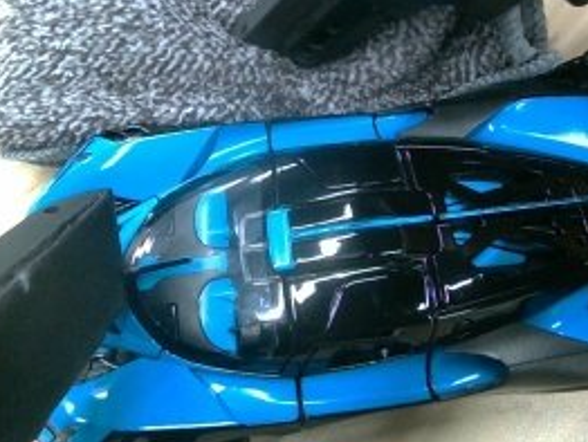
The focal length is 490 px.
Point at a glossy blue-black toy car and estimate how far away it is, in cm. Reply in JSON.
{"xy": [360, 247], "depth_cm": 8.8}
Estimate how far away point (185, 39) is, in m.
0.115
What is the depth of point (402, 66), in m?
0.115
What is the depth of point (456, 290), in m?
0.089
